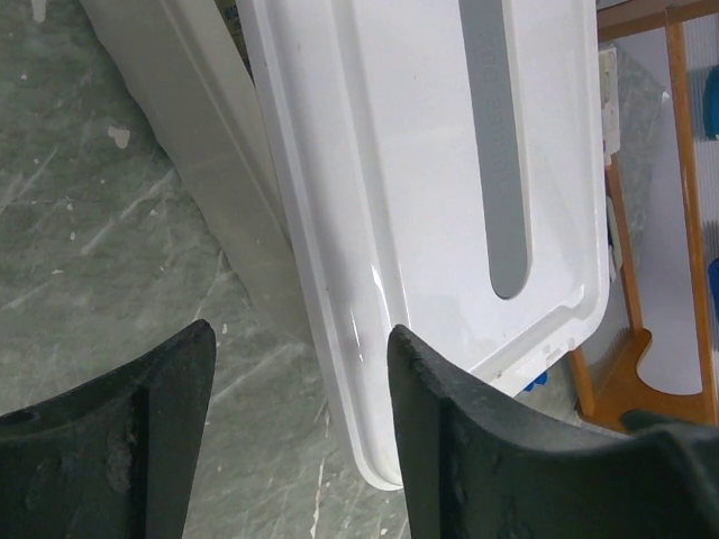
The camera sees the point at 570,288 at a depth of 28.2 cm.
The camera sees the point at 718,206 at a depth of 49.3 cm.
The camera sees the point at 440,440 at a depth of 8.4 cm.
